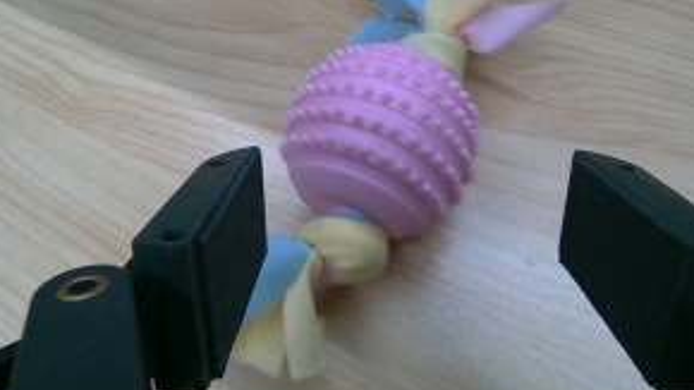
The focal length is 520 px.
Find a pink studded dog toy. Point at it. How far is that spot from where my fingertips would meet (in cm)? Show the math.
Where the fingertips would meet: pixel (413, 197), depth ≈ 11.2 cm
Pink studded dog toy: pixel (381, 120), depth ≈ 12.9 cm
Forward = object depth − fingertip depth = 12.9 − 11.2 = 1.7 cm
Right of the fingertips ≈ -0.7 cm
Down from the fingertips ≈ -1.8 cm
Straight-line distance = √(forward² + right² + down²) = √(1.7² + (-0.7)² + (-1.8)²) = 2.6 cm
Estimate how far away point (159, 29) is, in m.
0.219
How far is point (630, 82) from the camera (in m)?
0.203
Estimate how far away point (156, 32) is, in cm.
21.8
